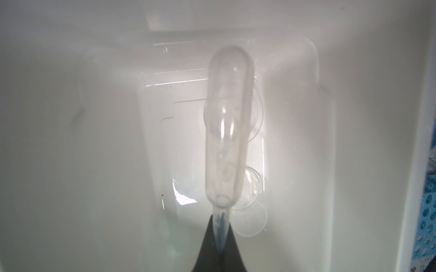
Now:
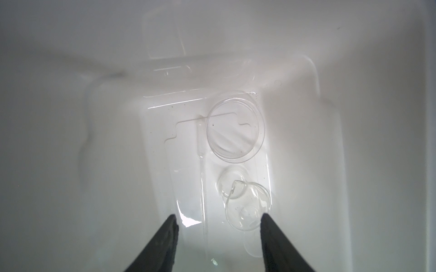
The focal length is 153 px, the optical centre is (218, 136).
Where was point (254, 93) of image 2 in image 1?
[255, 77]
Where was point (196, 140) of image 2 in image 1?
[193, 121]
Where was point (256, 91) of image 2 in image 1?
[257, 75]
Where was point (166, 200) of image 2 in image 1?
[161, 177]
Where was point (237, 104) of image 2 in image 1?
[236, 88]
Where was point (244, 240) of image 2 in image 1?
[233, 220]
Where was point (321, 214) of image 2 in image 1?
[308, 203]
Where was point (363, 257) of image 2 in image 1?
[341, 244]
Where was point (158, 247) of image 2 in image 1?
on the gripper
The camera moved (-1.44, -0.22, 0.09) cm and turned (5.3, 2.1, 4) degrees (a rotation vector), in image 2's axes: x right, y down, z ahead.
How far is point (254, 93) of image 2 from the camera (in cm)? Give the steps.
Match in image 1: (255, 77)
Lens distortion: small
Without the rotation = (255, 77) rotated by (-5.3, -2.1, -4) degrees = (245, 91)
Shift in x = 245 − 254 = -9 px, too small to triangulate
Estimated depth ≈ 24.9 cm
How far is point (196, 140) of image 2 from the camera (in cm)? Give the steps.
Match in image 1: (193, 121)
Lens distortion: small
Without the rotation = (193, 121) rotated by (-5.3, -2.1, -4) degrees = (187, 137)
Shift in x = 187 − 196 = -9 px, too small to triangulate
Estimated depth ≈ 23.6 cm
